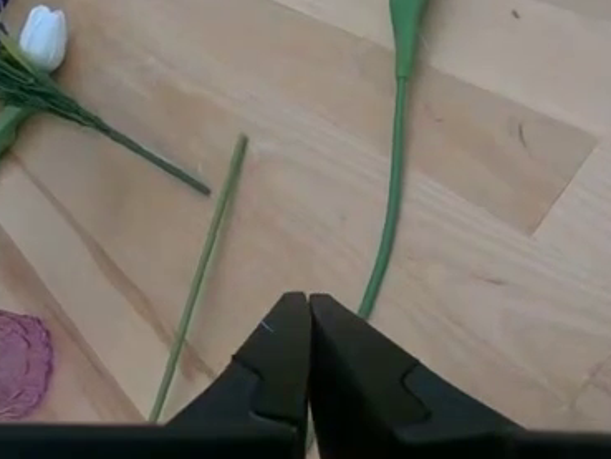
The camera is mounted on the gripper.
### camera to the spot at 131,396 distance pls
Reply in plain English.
The z-distance from the camera to the spot at 131,396 is 29.3 cm.

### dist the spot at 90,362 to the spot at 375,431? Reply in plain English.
A string stretched from the spot at 90,362 to the spot at 375,431 would measure 28.8 cm.

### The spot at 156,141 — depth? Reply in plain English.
The camera depth at the spot at 156,141 is 33.2 cm.

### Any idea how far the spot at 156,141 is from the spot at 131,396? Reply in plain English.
The direct distance between the spot at 156,141 and the spot at 131,396 works out to 15.5 cm.

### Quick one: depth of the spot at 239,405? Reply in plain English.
The spot at 239,405 appears at a camera distance of 6.1 cm.

